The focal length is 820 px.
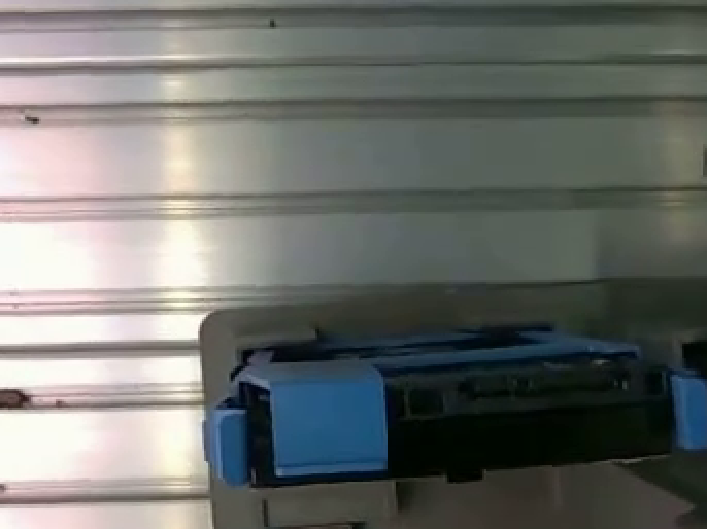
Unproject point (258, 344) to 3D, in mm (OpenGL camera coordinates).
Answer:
(-37, -32, -320)

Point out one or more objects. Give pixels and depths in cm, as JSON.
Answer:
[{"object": "disk", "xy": [444, 418], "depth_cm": 19.3}]

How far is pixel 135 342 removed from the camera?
0.34 metres

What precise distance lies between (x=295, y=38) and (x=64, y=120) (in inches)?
4.13

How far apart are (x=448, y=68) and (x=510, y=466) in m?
0.21

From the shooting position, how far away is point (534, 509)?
34.3cm

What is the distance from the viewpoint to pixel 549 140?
357 millimetres

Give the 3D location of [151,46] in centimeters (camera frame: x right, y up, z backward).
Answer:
(-8.7, 9.4, -34.7)

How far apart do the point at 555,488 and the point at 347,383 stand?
190 mm

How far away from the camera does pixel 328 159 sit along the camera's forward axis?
351 mm

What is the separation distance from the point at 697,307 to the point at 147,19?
266mm

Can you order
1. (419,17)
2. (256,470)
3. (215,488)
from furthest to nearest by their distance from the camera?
(419,17), (215,488), (256,470)

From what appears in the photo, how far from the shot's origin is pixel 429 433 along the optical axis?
0.630 feet

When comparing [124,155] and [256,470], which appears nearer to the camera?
[256,470]

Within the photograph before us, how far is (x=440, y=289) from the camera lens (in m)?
0.35

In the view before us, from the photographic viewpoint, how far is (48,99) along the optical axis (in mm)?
344

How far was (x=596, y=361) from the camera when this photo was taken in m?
0.21

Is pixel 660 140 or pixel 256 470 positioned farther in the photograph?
pixel 660 140
